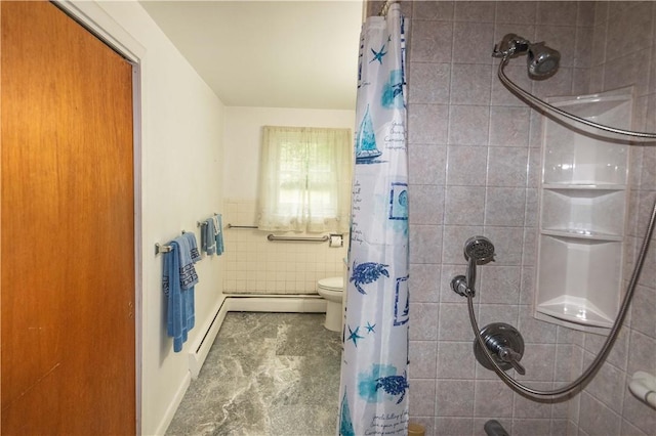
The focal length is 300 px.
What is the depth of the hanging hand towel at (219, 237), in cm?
261.7
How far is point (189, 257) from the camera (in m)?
1.679
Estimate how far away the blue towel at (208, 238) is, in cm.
237.9
